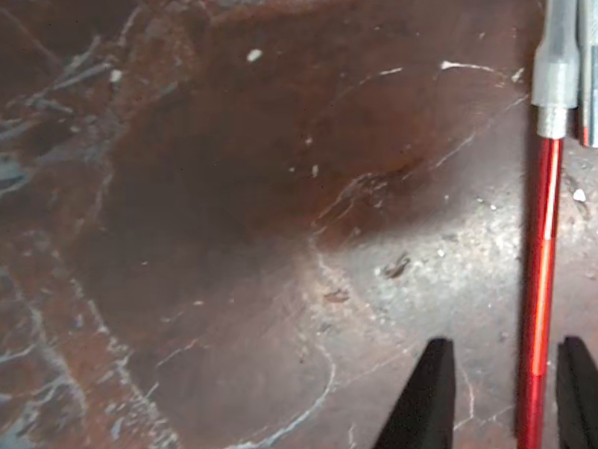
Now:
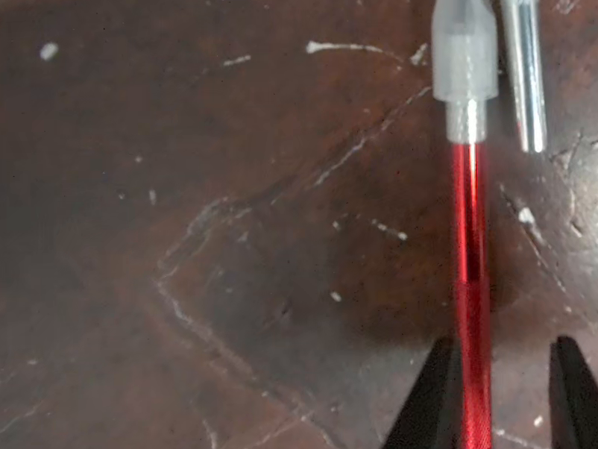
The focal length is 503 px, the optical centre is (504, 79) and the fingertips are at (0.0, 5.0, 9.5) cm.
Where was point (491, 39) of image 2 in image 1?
[576, 67]
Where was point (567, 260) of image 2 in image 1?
out of view
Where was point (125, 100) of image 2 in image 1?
[305, 95]
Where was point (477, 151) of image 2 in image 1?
[559, 145]
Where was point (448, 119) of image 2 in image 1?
[540, 120]
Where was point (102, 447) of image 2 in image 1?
[243, 376]
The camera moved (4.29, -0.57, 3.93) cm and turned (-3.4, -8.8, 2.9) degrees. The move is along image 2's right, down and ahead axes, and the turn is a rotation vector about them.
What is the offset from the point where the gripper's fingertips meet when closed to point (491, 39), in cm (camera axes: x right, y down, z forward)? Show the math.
Match in image 1: (576, 67)
Lens distortion: small
Without the rotation = (576, 67) rotated by (3.4, 8.8, -2.9) degrees = (656, 30)
Parallax in x = 656 − 491 = 165 px
Pixels from centre = 656 − 504 = 152 px
Depth = (focal length × move right − pixels from centre × move ahead) ÷ parallax = (503 × 4.29 − 152 × 3.93) ÷ 165 = (2157.87 − 597.36) ÷ 165 = 1560.51 ÷ 165 = 9.5 cm
Right of the camera = (x − centre x) × depth ÷ focal length = (491 − 504) × 9.5 ÷ 503 = -0.2 cm
Down from the camera = (y − centre y) × depth ÷ focal length = (39 − 79) × 9.5 ÷ 503 = -0.8 cm
Offset = (right, down, depth) − fingertips = (-0.2, -0.8, 9.5) − (0.0, 5.0, 9.5) = (-0.2, -5.8, 0.0) cm
Between the fingers? no
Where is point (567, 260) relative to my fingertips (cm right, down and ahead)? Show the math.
Match in image 1: out of view, so can't triangulate
Depth by eye ≈ 11.3 cm
Right of the camera ≈ 1.4 cm
Down from the camera ≈ 3.8 cm
Offset = (right, down, depth) − fingertips = (1.4, 3.8, 11.3) − (0.0, 5.0, 9.5) = (1.4, -1.2, 1.8) cm
Between the fingers? no
